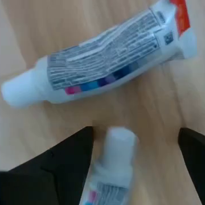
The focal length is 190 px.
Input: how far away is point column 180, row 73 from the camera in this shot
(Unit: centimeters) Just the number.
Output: 10.3
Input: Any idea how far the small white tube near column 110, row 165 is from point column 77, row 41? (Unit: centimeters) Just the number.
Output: 7.3
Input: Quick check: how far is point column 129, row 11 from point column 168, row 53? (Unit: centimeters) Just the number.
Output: 3.5
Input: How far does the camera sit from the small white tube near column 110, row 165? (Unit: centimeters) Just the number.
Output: 10.3
